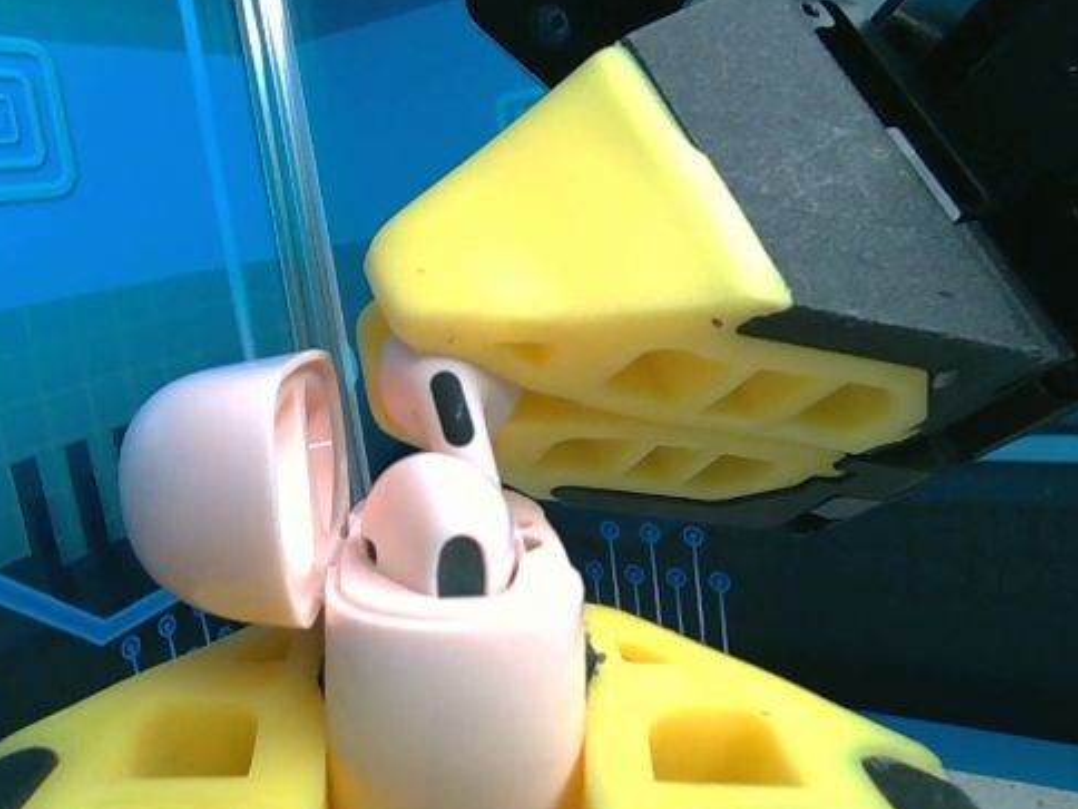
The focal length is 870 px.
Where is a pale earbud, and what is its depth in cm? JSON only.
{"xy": [435, 522], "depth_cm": 6.6}
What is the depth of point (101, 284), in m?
0.673
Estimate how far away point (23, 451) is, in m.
0.612
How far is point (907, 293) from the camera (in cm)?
8.5
